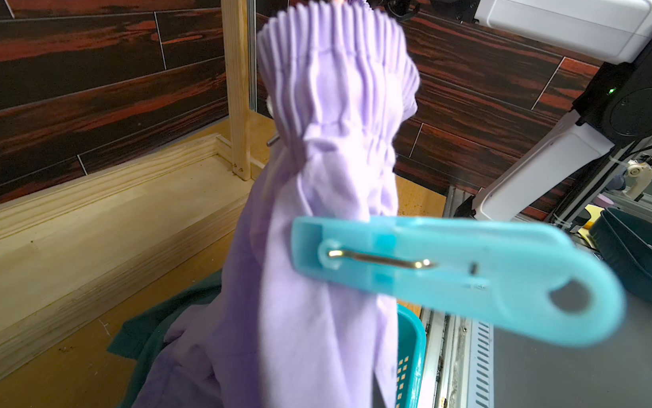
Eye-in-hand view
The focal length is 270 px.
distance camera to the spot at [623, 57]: 27.2 centimeters
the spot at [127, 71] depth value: 58.3 centimeters
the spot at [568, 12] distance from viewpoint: 27.3 centimeters
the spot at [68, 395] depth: 33.3 centimeters
